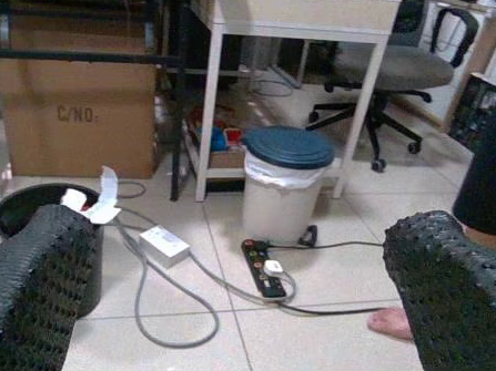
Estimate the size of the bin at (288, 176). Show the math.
Actual size ≈ 34.9 cm
Endpoints: (288, 127), (288, 243)
Apparent size = 243 - 127 = 116 px
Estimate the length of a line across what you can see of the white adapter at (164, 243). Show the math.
Actual size ≈ 8.9 cm
Endpoints: (154, 258), (172, 234)
Apparent size = sqrt((172 - 154)^2 + (258 - 234)^2) = 30 px
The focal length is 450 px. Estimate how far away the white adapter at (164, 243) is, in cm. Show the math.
Distance = focal length * actual size / apparent size = 450 * 8.9 / 30 = 133.5 cm
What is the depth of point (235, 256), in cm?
132.1
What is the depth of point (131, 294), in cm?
115.6
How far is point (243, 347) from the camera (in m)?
1.048
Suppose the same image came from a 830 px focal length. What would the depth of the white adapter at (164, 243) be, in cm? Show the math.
Distance = focal length * actual size / apparent size = 830 * 8.9 / 30 = 246.2 cm
